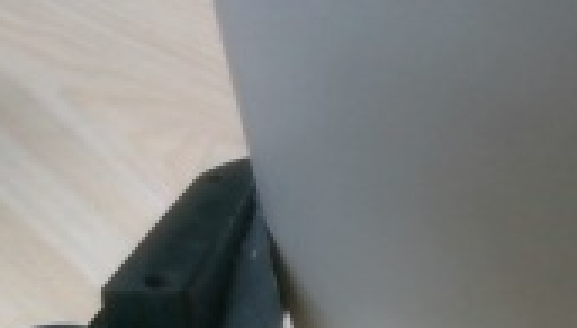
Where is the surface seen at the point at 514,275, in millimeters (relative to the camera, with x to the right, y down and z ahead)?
(19, 9, 60)

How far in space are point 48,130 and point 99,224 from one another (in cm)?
7.5

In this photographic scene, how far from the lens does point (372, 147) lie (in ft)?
0.19

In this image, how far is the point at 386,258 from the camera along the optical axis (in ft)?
0.21

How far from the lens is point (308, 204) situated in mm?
66

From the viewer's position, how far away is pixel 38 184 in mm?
287

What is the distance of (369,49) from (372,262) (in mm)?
22

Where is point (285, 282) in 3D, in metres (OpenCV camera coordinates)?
(0.000, 0.013, 0.081)

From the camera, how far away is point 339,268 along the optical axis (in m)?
0.07

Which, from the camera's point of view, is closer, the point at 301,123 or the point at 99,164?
the point at 301,123

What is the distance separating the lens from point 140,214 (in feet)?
0.86

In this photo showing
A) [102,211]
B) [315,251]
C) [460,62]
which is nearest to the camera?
[460,62]

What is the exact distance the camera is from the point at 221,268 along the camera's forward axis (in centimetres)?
7.4

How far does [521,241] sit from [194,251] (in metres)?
0.03

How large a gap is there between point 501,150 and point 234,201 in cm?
3.9

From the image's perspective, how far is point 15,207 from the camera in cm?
27.7

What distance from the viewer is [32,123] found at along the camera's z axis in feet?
1.07

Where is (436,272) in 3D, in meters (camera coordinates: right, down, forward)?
(0.013, 0.009, 0.062)

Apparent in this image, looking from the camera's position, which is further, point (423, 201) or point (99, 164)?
point (99, 164)

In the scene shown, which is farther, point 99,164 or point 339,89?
point 99,164

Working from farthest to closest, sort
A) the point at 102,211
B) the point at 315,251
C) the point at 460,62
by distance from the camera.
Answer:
the point at 102,211 → the point at 315,251 → the point at 460,62

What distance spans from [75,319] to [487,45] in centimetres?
19.9
